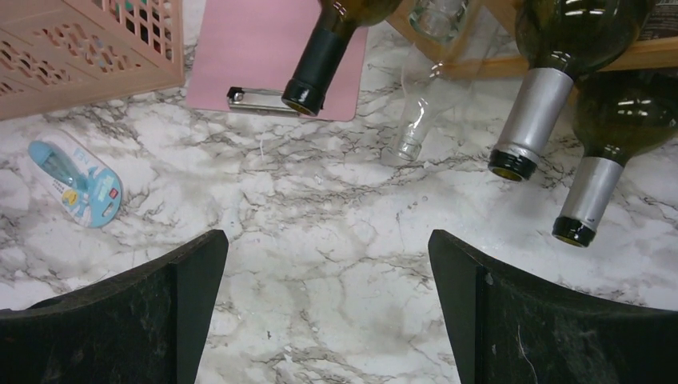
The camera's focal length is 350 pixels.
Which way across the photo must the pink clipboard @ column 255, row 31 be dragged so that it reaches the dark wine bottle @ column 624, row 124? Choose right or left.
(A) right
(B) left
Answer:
A
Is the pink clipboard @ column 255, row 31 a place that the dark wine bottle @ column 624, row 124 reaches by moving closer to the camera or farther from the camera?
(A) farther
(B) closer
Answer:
A
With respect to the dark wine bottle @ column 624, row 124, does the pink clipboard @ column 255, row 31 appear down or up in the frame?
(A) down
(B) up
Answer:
B
